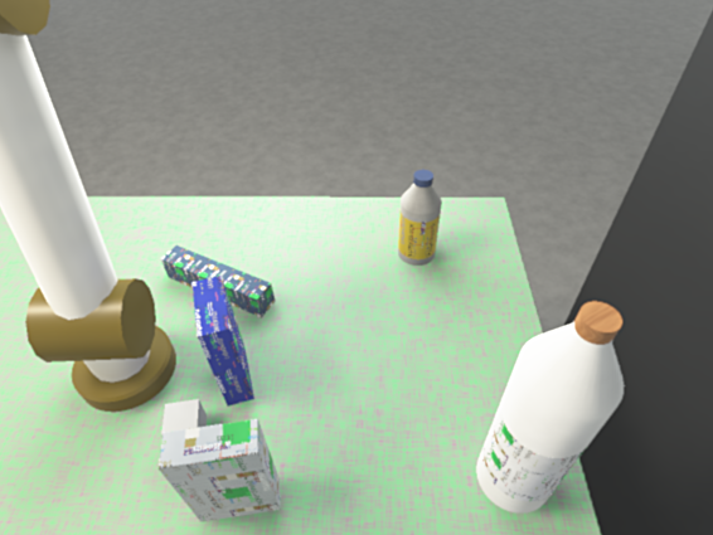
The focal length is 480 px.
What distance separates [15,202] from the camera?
19.19 inches

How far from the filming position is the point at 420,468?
598 millimetres

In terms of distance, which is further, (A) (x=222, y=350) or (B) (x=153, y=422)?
(B) (x=153, y=422)

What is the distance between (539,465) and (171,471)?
13.88 inches

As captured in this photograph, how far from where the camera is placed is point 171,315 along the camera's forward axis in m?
0.780

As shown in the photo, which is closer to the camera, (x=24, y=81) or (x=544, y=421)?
(x=544, y=421)

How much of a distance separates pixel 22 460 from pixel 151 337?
21.8 cm

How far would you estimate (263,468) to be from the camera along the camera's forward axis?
0.481 m

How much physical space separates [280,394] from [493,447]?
299mm

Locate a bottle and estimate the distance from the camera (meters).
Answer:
[418,220], 0.775 meters

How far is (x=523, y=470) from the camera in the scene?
48.4cm

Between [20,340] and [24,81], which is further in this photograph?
[20,340]

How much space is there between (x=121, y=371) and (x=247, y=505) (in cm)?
25.3

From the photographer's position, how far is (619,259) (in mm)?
995

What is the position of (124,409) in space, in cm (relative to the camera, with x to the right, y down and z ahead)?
(-31.8, 19.4, 65.6)

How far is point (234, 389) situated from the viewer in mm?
640

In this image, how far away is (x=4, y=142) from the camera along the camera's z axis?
1.497ft

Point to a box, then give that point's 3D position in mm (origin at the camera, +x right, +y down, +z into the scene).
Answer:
[222,470], at (-131, 199, 469)

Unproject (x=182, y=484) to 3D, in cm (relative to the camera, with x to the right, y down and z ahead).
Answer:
(-17.4, 21.6, 47.8)
